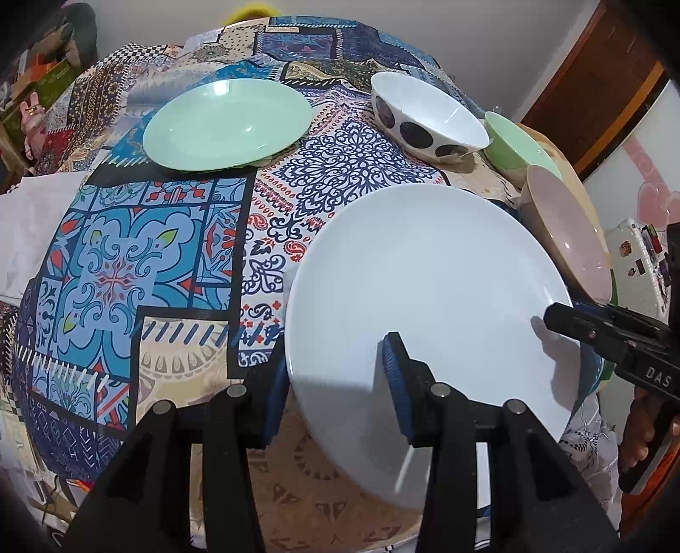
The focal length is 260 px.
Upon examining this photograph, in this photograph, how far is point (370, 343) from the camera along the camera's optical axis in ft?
0.403

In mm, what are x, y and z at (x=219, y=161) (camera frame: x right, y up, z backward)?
(-102, 97, -189)

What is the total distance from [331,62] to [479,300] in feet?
1.493

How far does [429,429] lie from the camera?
6.2 cm

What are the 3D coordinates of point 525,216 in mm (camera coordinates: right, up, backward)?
(155, 49, -175)

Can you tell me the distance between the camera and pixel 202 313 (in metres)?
0.140

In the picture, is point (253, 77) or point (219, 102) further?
point (253, 77)

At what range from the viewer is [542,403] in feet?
0.382

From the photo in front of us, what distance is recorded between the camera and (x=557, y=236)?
22.0cm

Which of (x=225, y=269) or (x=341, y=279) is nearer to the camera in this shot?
(x=341, y=279)

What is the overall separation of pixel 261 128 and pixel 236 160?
0.061 metres

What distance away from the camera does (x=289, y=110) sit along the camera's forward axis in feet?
0.782

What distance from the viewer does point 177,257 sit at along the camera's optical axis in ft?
0.497

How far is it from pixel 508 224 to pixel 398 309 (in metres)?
0.111

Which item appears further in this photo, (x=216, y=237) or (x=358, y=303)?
(x=216, y=237)

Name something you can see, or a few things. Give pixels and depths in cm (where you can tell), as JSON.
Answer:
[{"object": "pink bowl", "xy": [569, 238]}, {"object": "white plate", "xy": [429, 293], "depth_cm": 14.6}]

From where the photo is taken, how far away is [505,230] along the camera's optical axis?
0.163m
